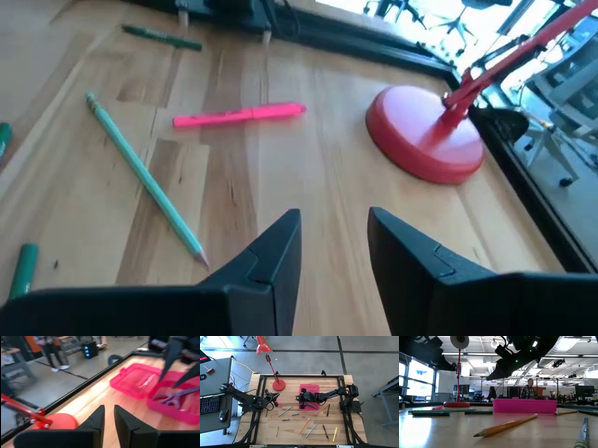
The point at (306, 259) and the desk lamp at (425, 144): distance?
7.3 inches

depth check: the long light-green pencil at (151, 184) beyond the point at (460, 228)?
no

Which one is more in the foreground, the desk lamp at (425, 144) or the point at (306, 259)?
the point at (306, 259)

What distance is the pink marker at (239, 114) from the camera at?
11.7 inches

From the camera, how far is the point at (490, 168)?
15.3 inches

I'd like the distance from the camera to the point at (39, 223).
7.5 inches

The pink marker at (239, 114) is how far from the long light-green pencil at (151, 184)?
4.3 inches

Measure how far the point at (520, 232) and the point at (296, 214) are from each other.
13.0 inches

